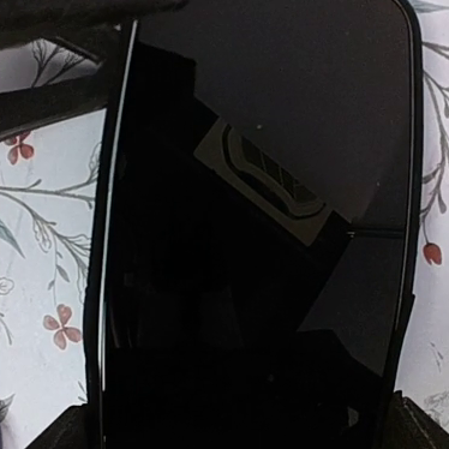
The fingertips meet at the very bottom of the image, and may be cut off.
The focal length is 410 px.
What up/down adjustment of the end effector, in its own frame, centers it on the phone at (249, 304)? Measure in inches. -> Up: 1.1 inches.
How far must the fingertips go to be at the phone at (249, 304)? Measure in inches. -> Approximately 1.3 inches.
